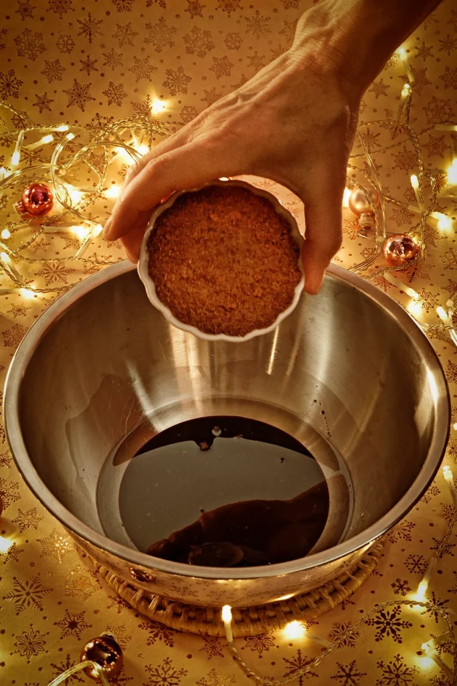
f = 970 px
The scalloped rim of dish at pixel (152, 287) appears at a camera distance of 0.584 m.
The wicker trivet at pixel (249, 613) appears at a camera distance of 0.567 m.
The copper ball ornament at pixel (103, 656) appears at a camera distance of 0.541 m.
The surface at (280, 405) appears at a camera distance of 0.705 m.
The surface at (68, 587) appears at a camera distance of 0.588 m.
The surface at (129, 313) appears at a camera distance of 0.677 m.
